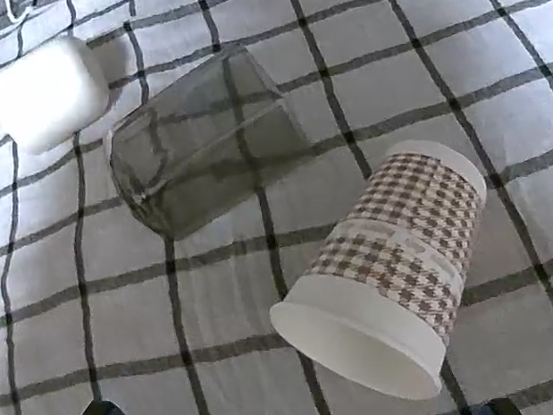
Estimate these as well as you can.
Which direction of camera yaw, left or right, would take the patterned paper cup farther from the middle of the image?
Left
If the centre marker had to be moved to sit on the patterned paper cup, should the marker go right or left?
Right
